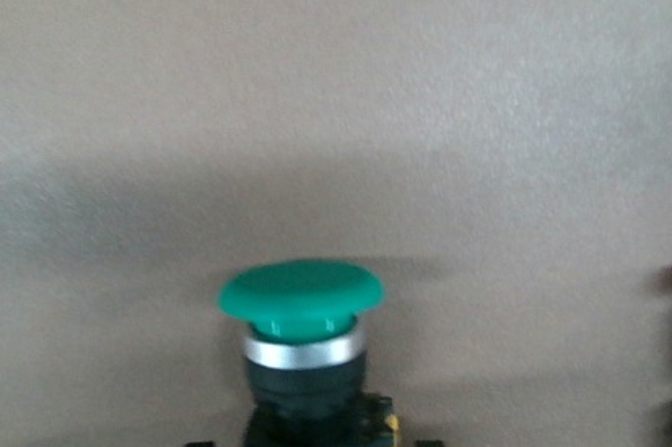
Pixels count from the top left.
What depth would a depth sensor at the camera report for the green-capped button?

From where the picture was taken, the green-capped button is about 0.134m away.

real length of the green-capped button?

The longest measurement of the green-capped button is around 0.036m.

